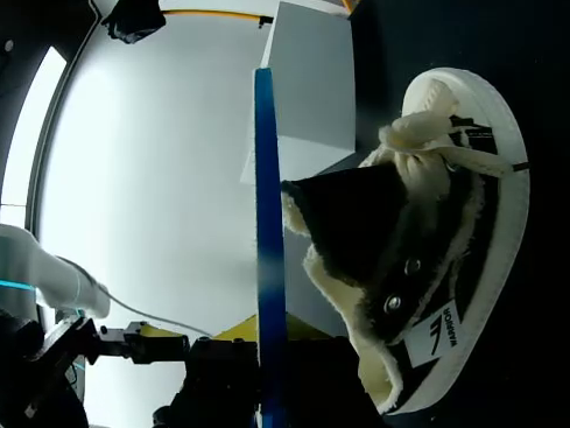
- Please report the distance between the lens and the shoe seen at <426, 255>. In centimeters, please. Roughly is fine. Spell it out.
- Ten centimetres.
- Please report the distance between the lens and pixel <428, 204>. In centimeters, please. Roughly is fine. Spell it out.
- Ten centimetres.
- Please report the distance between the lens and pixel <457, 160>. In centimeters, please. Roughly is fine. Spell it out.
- Nine centimetres.
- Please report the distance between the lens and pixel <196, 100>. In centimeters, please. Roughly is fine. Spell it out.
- One hundred forty-seven centimetres.
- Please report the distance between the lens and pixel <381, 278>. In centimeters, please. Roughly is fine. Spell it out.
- Nine centimetres.
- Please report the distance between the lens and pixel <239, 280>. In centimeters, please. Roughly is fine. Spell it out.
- One hundred forty-nine centimetres.
